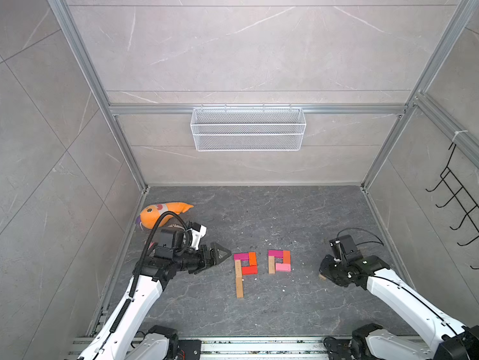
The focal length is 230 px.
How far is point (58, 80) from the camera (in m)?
0.707
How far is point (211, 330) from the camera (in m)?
0.796
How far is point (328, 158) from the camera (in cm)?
114.3
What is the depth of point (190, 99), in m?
0.917
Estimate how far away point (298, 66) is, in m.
0.826
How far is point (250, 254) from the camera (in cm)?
96.7
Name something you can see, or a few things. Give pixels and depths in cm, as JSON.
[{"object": "dark orange block", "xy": [286, 255], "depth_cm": 96.5}, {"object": "pink block", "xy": [279, 267], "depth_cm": 92.8}, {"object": "red block", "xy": [251, 269], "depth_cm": 93.4}, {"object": "white wire basket", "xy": [234, 133], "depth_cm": 95.2}, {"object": "black wire hook rack", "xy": [458, 191], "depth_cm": 73.7}]
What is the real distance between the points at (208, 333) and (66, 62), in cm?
98.9
